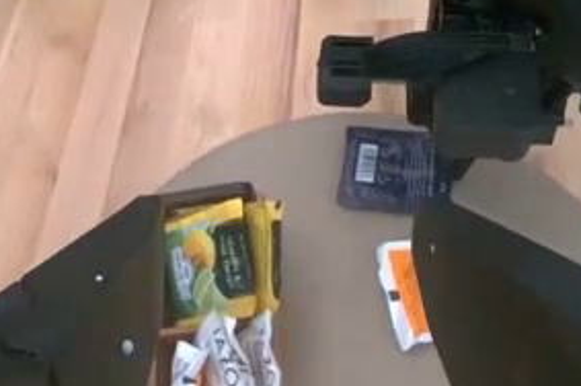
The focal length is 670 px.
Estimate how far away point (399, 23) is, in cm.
53.7
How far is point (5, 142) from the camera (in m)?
0.559
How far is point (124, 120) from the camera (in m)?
0.545
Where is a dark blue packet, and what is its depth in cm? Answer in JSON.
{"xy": [389, 169], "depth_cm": 46.3}
